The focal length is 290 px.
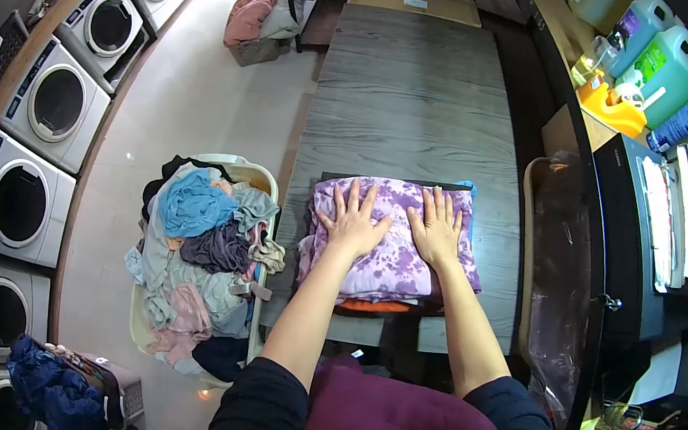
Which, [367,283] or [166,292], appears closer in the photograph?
[367,283]

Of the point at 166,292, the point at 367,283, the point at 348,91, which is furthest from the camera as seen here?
the point at 348,91

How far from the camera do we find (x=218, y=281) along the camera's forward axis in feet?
1.888

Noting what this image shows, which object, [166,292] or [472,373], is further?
[166,292]

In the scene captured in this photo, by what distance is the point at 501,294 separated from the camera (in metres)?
0.588

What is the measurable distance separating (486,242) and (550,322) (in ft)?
0.945

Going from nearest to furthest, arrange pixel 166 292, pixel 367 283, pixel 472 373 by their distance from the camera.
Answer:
pixel 472 373
pixel 367 283
pixel 166 292

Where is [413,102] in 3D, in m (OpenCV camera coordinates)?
(0.186, -0.302, 0.730)

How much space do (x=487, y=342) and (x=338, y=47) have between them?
32.32 inches

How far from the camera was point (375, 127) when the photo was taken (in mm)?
709

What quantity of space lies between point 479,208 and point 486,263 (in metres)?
0.137

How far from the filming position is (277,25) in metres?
1.315

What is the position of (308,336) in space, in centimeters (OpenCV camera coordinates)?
(-4.3, 14.8, 33.5)

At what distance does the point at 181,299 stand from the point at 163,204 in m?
0.216

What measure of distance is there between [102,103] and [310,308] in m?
2.073

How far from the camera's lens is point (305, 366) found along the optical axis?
31.6 centimetres

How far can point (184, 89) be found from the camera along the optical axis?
5.125ft

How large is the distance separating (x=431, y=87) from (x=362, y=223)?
0.486 m

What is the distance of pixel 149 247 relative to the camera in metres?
0.569

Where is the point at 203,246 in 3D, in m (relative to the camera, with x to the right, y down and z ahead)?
(-0.298, 0.065, 0.564)

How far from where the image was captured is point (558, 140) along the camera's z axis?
91.1cm

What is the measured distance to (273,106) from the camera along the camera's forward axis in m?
1.528
